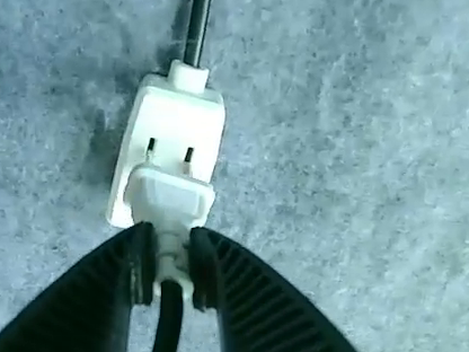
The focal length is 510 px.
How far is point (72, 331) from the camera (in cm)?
8.9
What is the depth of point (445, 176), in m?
0.18
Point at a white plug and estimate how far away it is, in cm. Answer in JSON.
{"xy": [178, 115], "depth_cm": 15.4}
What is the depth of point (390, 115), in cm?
17.3
